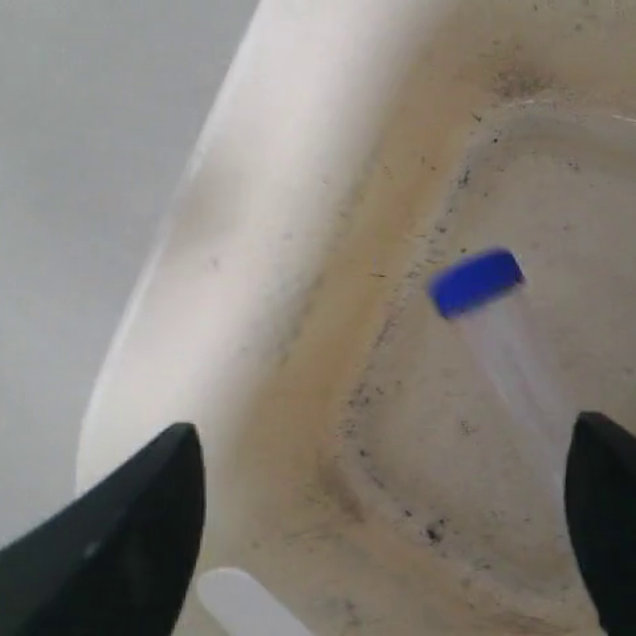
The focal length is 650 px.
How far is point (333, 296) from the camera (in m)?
0.339
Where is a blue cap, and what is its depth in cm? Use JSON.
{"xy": [482, 277], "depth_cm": 31.3}
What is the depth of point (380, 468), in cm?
32.5
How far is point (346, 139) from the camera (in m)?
0.289
